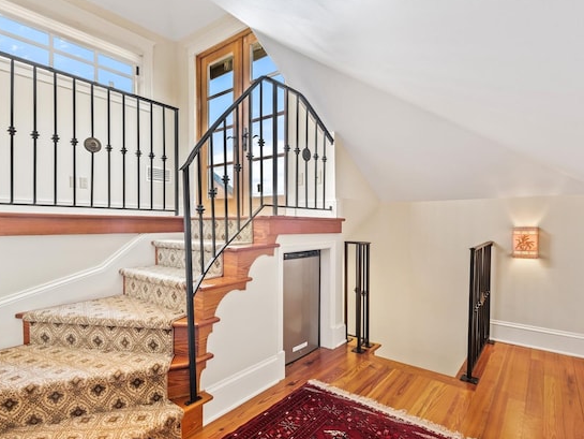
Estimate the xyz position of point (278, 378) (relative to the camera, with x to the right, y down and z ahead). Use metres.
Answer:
(-0.10, 1.13, 2.23)

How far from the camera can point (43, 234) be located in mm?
2164

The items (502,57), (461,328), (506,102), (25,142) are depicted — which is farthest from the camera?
(461,328)

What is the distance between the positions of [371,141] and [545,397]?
2240mm

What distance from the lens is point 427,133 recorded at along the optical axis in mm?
2473

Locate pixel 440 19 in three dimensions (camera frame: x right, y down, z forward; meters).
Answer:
(0.52, -0.69, 1.10)

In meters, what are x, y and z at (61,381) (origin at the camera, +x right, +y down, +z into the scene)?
(-1.09, 0.77, 1.49)

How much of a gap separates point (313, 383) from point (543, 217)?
2.57 m

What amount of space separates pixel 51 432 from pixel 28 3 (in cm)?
360

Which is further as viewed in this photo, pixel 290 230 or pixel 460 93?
pixel 290 230

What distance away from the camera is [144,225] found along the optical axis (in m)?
2.76

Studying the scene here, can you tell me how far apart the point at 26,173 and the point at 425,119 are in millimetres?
3439

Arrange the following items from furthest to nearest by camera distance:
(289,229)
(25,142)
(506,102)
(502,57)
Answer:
(25,142) > (289,229) > (506,102) > (502,57)

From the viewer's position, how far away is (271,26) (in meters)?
2.04

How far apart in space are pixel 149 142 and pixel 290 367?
299 cm

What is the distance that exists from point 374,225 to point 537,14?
9.97ft

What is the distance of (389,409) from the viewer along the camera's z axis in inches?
74.6

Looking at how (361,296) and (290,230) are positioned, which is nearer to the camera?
(290,230)

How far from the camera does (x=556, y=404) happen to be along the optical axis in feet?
6.53

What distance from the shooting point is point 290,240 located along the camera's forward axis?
244 centimetres

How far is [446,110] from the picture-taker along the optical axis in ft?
6.63

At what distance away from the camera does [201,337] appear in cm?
176

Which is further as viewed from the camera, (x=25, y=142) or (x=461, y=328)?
(x=461, y=328)
